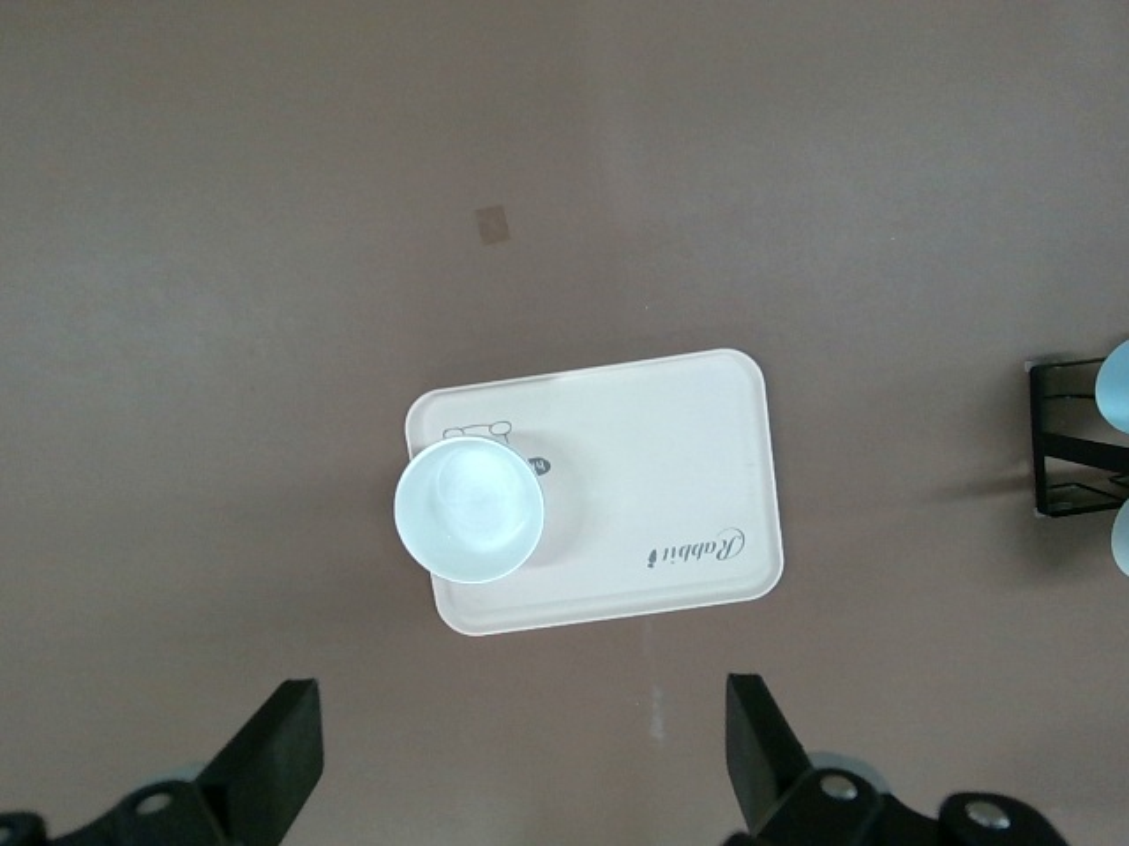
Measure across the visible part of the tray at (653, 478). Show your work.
Real size ~ 21.8 cm
Edges: (579, 371), (615, 617)
Size in pixels = sqrt((615 - 579)**2 + (617 - 371)**2) = 249 px
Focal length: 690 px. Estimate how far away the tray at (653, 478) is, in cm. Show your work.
Distance = focal length * real size / size in pixels = 690 * 21.8 / 249 = 60.4 cm
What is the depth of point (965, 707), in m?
0.61
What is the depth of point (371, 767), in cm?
63.0
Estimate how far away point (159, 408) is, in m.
0.59
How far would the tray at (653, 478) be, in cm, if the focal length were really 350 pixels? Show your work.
Distance = focal length * real size / size in pixels = 350 * 21.8 / 249 = 30.6 cm
